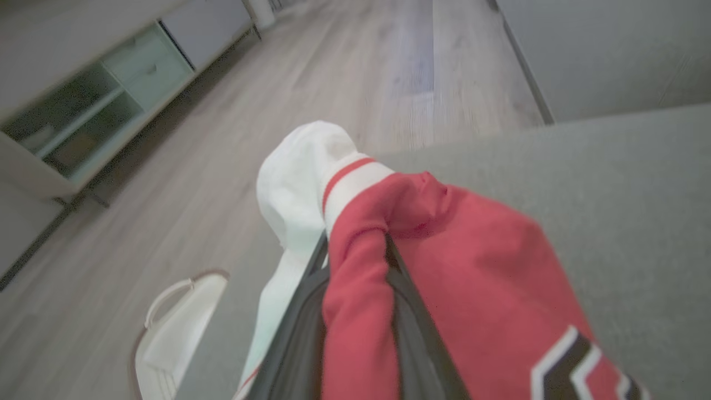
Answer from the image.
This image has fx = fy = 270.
From where the camera is, is the low cabinet near <83, 110> the more distant one compared to the white basket near <171, 328>?
yep
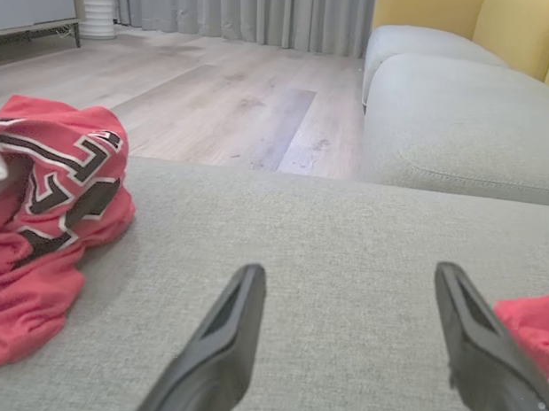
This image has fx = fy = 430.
From where the camera is, is point <249, 331> the more distant one compared to point <344, 123>?
nope
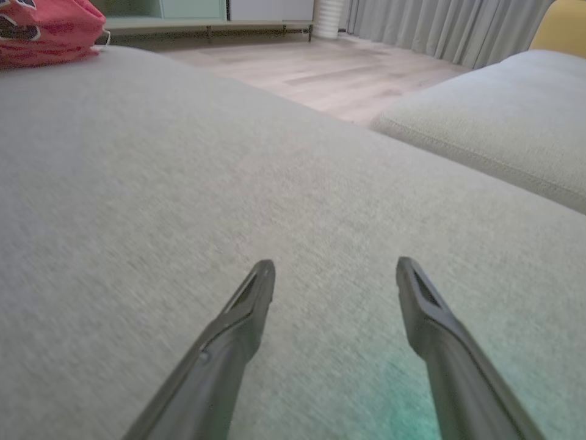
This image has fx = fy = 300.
From where the camera is, is the garment near <14, 30> the more distant one compared to point <539, 327>?
yep
